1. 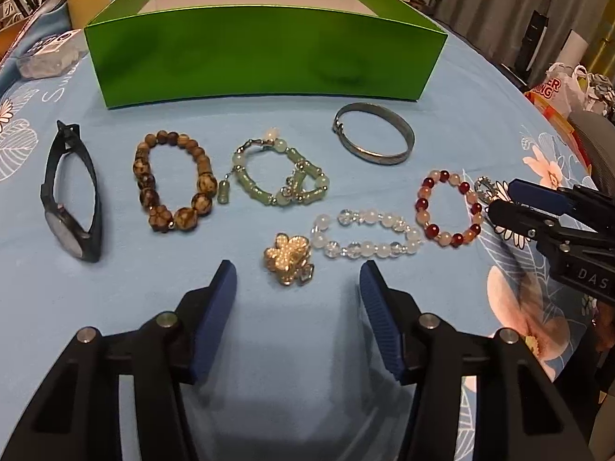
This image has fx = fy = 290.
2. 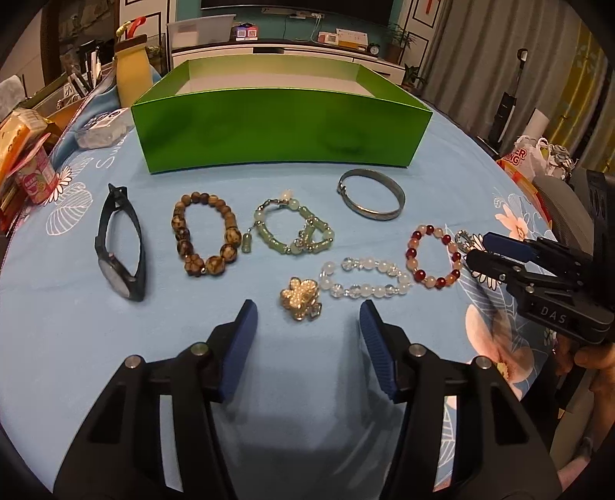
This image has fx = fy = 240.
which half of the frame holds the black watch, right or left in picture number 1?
Left
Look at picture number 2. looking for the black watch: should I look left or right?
Left
